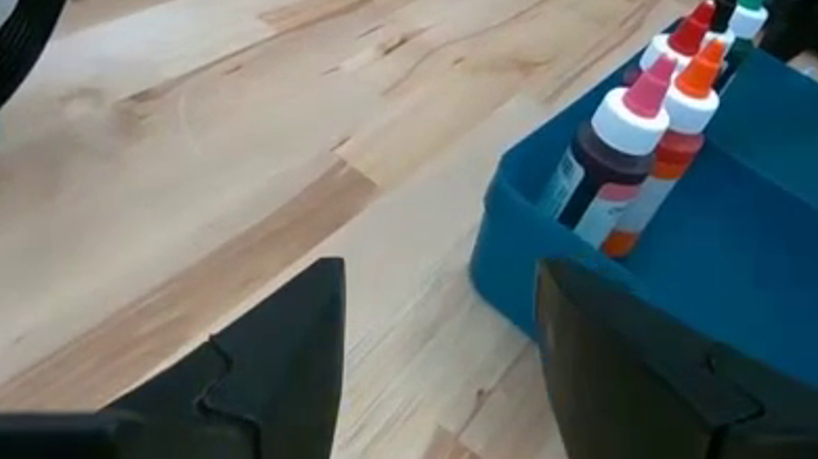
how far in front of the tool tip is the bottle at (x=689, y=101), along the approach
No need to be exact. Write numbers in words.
eighteen centimetres

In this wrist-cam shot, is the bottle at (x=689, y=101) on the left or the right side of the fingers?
right

